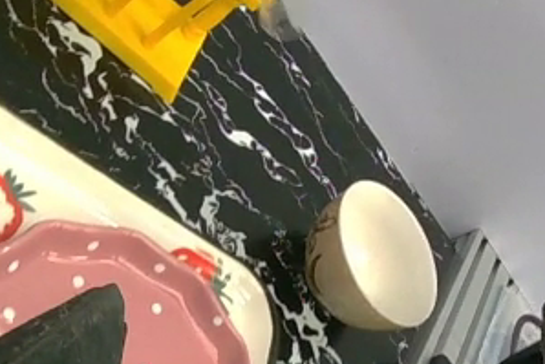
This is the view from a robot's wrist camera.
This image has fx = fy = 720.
- Stitching this image onto the right end of a panorama, would the white bowl at pixel (368,251) sit nearer the stitch line than the far edge?
- No.
- Suppose a sheet of paper hides the photo's right half. Would most of the white bowl at pixel (368,251) be hidden?
- Yes.
